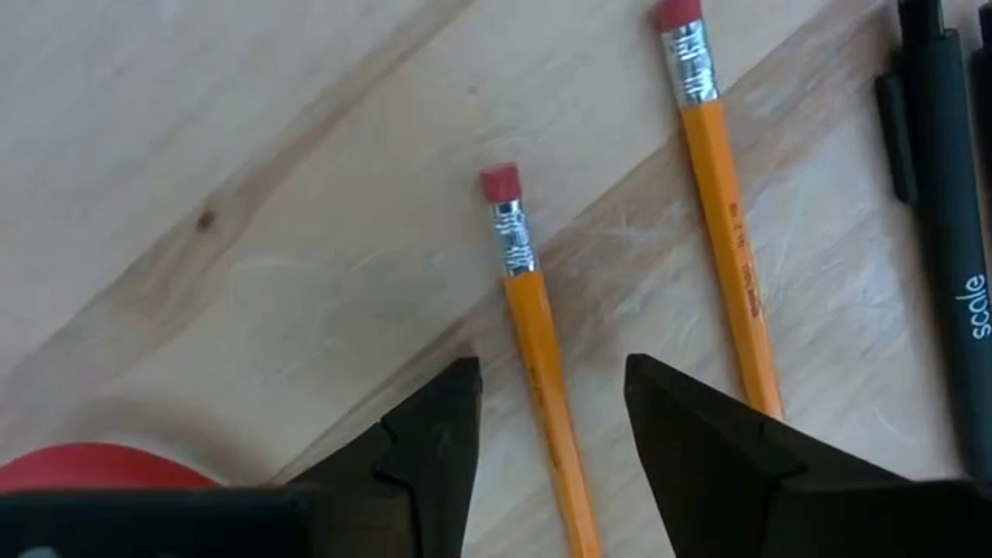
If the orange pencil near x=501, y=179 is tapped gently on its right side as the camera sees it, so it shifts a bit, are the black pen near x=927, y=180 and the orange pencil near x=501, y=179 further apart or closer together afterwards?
Further apart.
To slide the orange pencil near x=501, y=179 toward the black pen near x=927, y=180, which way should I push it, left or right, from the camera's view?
Right.
